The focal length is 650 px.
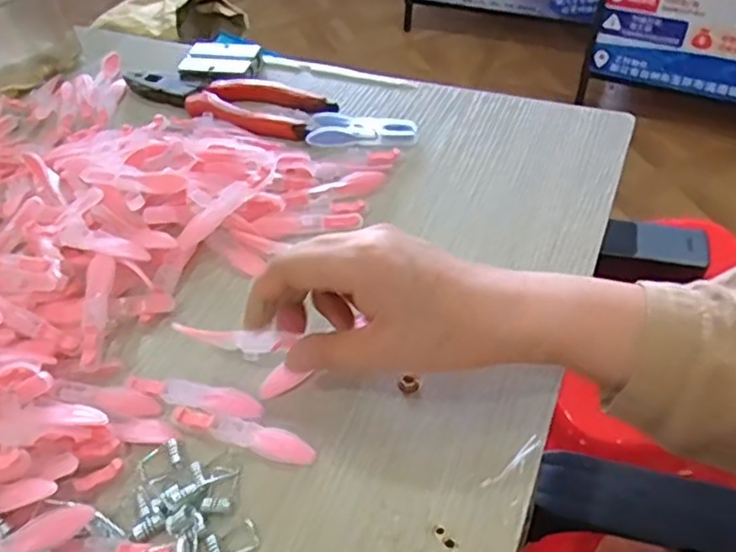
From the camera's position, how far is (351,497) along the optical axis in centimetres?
30.7

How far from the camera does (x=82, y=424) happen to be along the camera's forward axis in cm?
32.5

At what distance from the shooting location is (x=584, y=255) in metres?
0.392

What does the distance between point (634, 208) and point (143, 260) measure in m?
1.293

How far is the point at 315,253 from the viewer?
29.7 centimetres

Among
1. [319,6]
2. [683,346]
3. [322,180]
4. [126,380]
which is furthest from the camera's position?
[319,6]

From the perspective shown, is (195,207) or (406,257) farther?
(195,207)

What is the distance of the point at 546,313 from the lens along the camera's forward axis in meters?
0.290

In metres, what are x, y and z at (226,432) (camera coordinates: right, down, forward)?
(-0.072, 0.079, 0.330)

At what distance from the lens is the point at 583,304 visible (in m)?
0.294

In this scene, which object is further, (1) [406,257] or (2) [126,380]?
(2) [126,380]

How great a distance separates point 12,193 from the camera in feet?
1.477

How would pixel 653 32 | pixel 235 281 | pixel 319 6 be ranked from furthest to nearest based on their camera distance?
pixel 319 6, pixel 653 32, pixel 235 281

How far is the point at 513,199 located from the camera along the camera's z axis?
0.438m

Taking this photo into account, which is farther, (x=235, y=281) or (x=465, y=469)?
(x=235, y=281)

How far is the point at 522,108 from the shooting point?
0.492 meters

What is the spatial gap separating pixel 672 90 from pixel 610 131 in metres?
1.244

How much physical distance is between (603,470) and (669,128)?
1.410 meters

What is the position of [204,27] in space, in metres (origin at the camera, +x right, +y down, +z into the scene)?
(-0.414, -0.628, 1.654)

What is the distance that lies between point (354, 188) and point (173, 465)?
0.702 ft

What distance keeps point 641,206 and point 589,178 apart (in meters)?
1.110

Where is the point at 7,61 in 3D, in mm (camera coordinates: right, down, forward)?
(-322, -192, 585)

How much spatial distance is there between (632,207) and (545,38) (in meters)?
0.706
